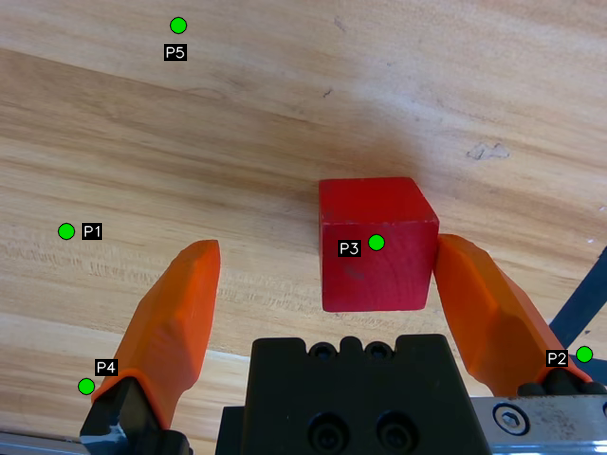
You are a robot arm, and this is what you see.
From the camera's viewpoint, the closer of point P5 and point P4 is point P5.
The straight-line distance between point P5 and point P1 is 11.0 cm.
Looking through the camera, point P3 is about 11.8 cm away.
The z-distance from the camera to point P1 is 17.6 cm.
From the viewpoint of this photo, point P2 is 21.3 cm away.
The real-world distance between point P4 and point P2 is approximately 30.0 cm.
